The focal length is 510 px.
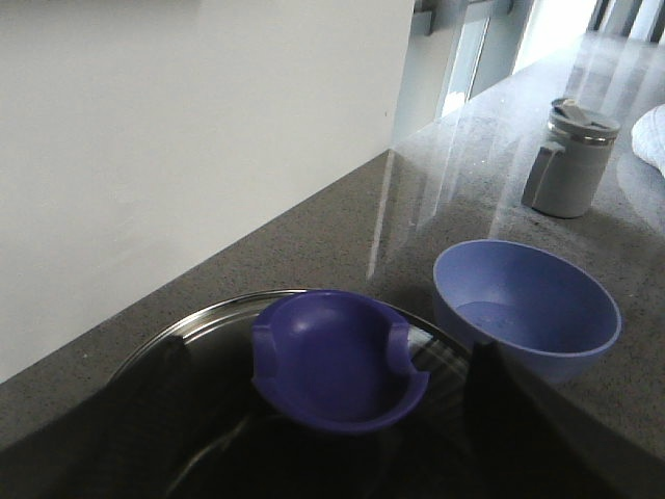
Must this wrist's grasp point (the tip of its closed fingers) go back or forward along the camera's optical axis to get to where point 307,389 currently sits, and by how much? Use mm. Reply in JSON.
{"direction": "forward", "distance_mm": 49}

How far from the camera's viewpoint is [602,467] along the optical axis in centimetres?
6.9

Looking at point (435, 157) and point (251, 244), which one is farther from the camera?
point (435, 157)

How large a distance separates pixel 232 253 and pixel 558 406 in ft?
1.54

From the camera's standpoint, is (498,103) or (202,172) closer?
(202,172)

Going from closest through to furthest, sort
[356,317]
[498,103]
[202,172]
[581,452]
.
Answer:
[581,452]
[356,317]
[202,172]
[498,103]

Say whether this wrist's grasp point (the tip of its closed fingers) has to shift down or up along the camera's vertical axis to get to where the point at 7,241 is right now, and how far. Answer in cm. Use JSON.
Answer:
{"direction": "up", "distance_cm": 2.5}

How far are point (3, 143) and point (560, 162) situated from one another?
23.26 inches

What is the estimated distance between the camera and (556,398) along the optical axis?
0.289ft

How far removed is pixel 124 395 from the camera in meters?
0.08

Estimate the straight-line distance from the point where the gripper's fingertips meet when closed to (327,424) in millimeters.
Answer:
33

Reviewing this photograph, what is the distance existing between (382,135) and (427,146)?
10.2 centimetres

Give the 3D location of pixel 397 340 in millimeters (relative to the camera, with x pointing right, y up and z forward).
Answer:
(23, -39, 180)

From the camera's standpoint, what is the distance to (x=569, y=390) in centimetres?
42.6

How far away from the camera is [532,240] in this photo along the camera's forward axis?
63.1 centimetres

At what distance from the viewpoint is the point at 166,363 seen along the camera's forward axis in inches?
3.74

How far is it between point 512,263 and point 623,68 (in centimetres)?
137.3

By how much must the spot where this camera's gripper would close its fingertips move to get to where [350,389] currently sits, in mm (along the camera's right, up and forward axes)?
(6, -19, 51)

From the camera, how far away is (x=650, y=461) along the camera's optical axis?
0.07 meters

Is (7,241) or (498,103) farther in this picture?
(498,103)

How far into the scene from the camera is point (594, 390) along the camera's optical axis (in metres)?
0.43

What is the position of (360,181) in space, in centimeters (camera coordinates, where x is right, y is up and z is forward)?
(3.7, 6.6, 71.3)

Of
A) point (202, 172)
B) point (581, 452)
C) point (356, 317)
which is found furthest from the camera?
point (202, 172)

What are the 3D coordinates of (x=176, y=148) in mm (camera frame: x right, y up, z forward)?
(-130, 67, 427)

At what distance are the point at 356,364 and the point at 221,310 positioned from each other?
0.09 meters

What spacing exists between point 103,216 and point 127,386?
0.33m

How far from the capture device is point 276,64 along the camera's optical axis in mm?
504
